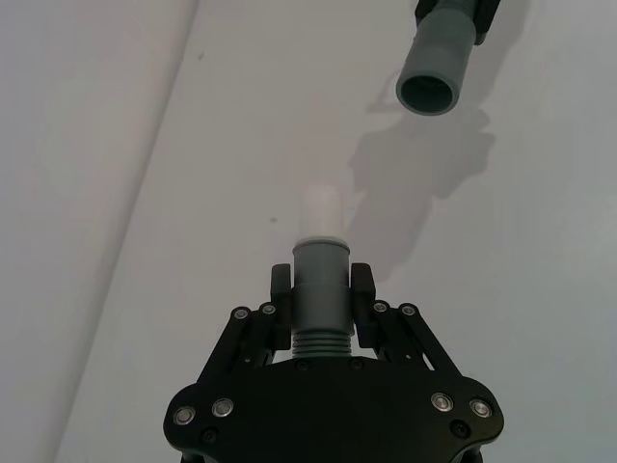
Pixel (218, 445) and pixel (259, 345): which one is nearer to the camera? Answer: pixel (218, 445)
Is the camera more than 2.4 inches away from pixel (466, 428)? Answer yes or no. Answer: Yes.
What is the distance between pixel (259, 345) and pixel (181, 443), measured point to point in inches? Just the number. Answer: 1.6
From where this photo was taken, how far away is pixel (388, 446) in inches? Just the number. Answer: 3.3
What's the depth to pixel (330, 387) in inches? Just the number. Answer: 3.9
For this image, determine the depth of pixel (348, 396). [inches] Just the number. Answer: 3.8
